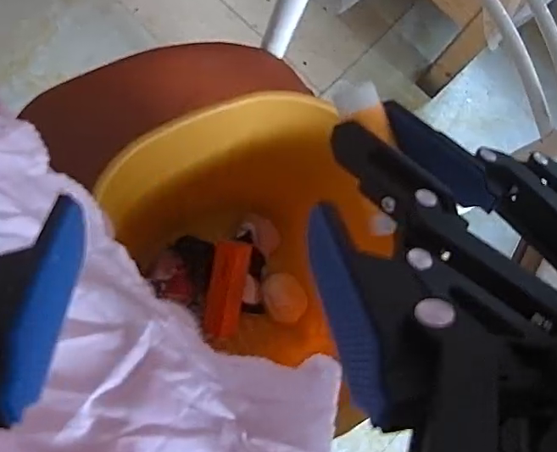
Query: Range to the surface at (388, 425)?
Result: ~79 millimetres
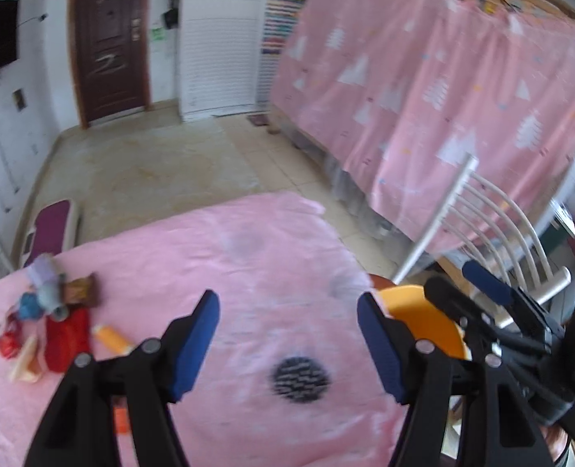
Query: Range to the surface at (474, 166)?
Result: ~447 millimetres
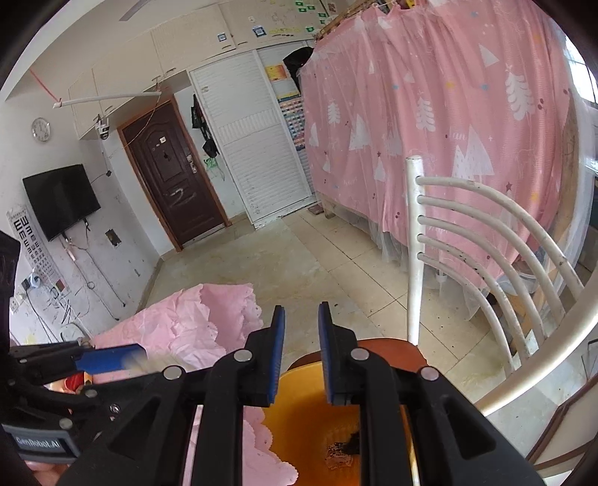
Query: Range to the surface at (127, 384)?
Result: ~79 millimetres
